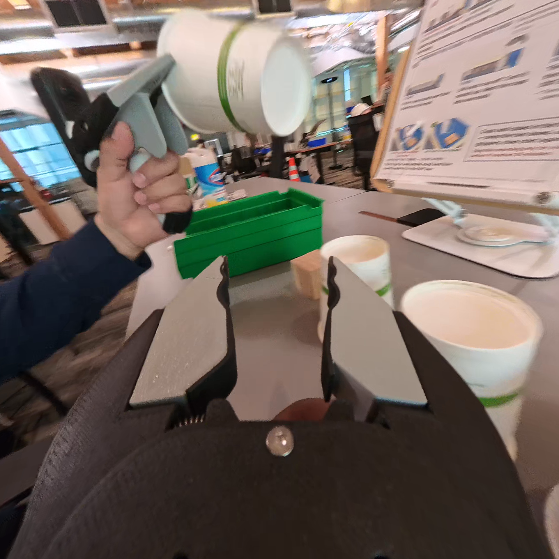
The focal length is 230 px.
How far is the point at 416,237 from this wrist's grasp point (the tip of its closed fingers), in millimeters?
404

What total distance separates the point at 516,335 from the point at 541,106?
0.954ft

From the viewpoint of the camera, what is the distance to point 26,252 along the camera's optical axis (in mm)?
2158

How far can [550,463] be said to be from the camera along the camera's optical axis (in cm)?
15.3

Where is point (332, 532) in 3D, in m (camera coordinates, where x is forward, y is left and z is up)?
(0.038, -0.009, -0.041)

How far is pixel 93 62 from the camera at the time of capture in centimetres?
438.8

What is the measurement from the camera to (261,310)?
1.158ft

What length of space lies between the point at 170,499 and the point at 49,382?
2.07m

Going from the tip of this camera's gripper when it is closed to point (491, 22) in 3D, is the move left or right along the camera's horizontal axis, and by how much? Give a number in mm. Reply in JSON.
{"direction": "right", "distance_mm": 253}

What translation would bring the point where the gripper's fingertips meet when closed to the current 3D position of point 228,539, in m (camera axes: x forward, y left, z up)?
(-0.115, 0.008, -0.056)

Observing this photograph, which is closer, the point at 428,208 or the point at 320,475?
the point at 320,475

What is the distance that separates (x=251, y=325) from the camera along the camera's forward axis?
330 mm

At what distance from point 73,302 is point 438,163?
1.709 feet

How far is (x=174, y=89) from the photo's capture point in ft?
0.66

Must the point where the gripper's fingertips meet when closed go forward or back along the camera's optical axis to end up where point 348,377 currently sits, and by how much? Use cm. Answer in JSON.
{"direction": "back", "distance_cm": 8.6}

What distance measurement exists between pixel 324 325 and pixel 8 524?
17.85 inches

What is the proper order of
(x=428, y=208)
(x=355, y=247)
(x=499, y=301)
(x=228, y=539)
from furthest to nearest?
(x=428, y=208), (x=355, y=247), (x=499, y=301), (x=228, y=539)

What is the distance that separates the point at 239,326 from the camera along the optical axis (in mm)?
331

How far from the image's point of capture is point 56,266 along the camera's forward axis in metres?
0.27

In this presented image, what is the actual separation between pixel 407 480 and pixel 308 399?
7.55 inches

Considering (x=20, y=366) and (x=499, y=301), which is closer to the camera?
(x=499, y=301)

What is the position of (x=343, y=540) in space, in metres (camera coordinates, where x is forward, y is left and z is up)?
(0.038, -0.010, -0.042)

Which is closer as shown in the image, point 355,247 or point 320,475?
point 320,475

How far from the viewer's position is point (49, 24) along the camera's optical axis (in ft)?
9.40

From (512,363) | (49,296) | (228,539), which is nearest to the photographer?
(228,539)

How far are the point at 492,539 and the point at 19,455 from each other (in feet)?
2.09

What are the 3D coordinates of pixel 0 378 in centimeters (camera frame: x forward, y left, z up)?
(27.9, 33.2, -11.8)
